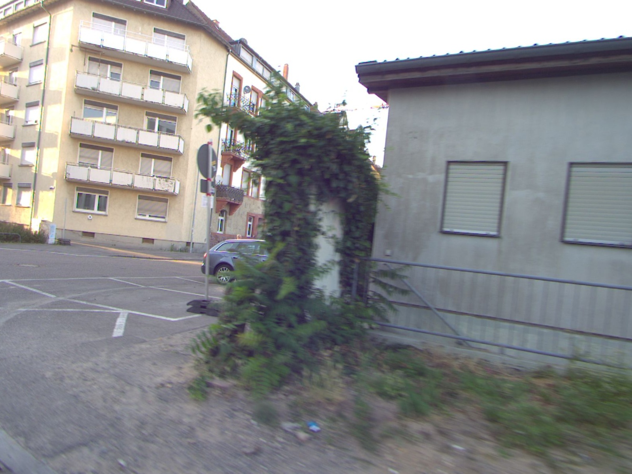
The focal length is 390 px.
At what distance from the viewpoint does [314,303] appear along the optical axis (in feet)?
12.2

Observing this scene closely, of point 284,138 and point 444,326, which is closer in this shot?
point 284,138

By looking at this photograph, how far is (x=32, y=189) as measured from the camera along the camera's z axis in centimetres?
2616

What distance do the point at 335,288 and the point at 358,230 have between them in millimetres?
772

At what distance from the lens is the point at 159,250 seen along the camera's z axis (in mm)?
26963

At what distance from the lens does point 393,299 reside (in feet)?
19.7

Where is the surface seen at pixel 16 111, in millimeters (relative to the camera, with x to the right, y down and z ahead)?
(-22185, -8990, 27926)

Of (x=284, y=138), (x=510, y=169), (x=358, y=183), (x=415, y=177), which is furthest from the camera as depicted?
(x=415, y=177)

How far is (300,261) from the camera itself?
3890 millimetres

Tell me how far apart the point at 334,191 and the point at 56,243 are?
24.8m

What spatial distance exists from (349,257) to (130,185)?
24.0 meters

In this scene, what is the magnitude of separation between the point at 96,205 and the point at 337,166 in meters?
26.4

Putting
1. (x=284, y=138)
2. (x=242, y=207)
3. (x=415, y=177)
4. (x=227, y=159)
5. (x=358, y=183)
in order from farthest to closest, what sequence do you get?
1. (x=242, y=207)
2. (x=227, y=159)
3. (x=415, y=177)
4. (x=358, y=183)
5. (x=284, y=138)

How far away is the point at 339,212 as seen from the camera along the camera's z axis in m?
4.79

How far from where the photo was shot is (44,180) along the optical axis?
2549cm

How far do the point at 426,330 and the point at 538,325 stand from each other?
1.42 meters

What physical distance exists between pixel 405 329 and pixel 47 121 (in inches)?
1150

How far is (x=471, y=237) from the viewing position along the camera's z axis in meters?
5.70

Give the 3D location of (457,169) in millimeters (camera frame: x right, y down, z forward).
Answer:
(2076, -954, 5883)

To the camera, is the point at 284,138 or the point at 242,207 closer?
the point at 284,138

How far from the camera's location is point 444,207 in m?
5.90

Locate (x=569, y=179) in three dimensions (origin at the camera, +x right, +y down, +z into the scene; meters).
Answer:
(3.32, -0.73, 5.33)

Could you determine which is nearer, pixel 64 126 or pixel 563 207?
pixel 563 207
